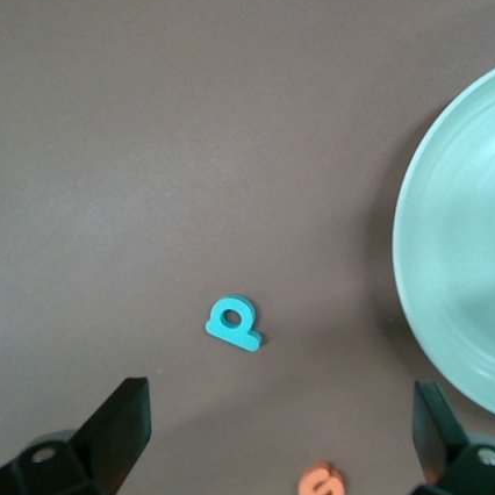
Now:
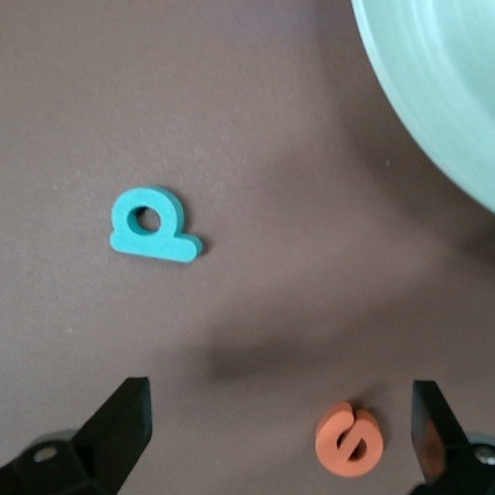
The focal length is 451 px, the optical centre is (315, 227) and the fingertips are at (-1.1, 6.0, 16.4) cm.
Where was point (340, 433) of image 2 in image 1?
[317, 482]
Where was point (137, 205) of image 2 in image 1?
[229, 308]
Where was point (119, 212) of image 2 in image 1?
[216, 309]
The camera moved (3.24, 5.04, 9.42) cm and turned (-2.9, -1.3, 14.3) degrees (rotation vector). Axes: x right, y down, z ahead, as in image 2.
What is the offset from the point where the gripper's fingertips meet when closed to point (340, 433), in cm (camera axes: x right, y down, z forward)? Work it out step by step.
Same point in image 1: (317, 482)
Lens distortion: small
Without the rotation = (317, 482) rotated by (2.9, 1.3, -14.3) degrees = (386, 444)
Shift in x = 386 − 340 = 46 px
Pixels from centre = 386 − 315 = 71 px
Depth = (focal length × move right − pixels from centre × move ahead) / shift = (451 × 3.24 − 71 × 9.42) / 46 = (1461.24 − 668.82) / 46 = 792.42 / 46 = 17.2 cm
Right of the camera = (x − centre x) × depth / focal length = (340 − 315) × 17.2 / 451 = 1.0 cm
Down from the camera = (y − centre y) × depth / focal length = (433 − 227) × 17.2 / 451 = 7.9 cm
From the fingertips = (right, down, depth) − fingertips = (1.0, 7.9, 17.2) − (-1.1, 6.0, 16.4) = (2.1, 1.9, 0.8) cm
Between the fingers? no
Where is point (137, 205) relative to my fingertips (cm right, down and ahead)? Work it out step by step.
Same point in image 1: (229, 308)
Lens distortion: small
Without the rotation = (229, 308) rotated by (2.9, 1.3, -14.3) degrees = (260, 302)
Shift in x = 260 − 137 = 123 px
Pixels from centre = 260 − 315 = -55 px
Depth = (focal length × move right − pixels from centre × move ahead) / shift = (451 × 3.24 − (-55) × 9.42) / 123 = (1461.24 − (-518.1)) / 123 = 1979.34 / 123 = 16.1 cm
Right of the camera = (x − centre x) × depth / focal length = (137 − 315) × 16.1 / 451 = -6.4 cm
Down from the camera = (y − centre y) × depth / focal length = (205 − 227) × 16.1 / 451 = -0.8 cm
From the fingertips = (right, down, depth) − fingertips = (-6.4, -0.8, 16.1) − (-1.1, 6.0, 16.4) = (-5.3, -6.8, -0.3) cm
Between the fingers? no
